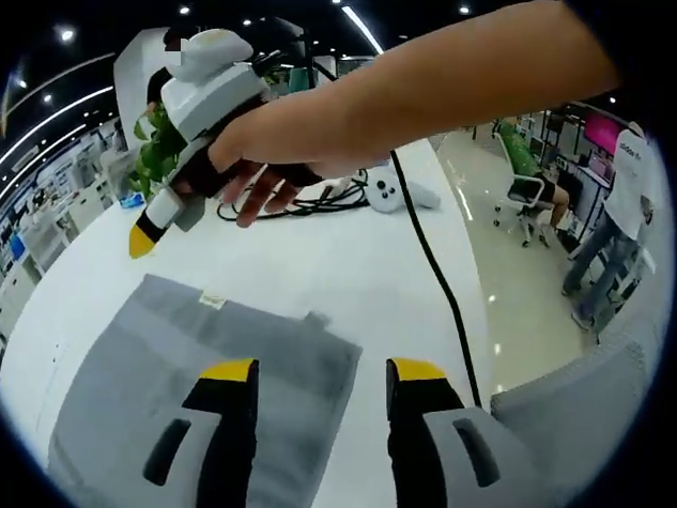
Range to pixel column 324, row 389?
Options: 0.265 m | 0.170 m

0.170 m

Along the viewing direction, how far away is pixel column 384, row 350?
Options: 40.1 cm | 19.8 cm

19.8 cm

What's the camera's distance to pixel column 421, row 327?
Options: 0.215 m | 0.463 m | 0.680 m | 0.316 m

0.215 m

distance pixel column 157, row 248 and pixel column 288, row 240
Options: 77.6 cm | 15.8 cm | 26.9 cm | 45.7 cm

26.9 cm

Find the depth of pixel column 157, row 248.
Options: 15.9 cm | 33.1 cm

33.1 cm

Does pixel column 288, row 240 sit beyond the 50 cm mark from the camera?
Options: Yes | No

No

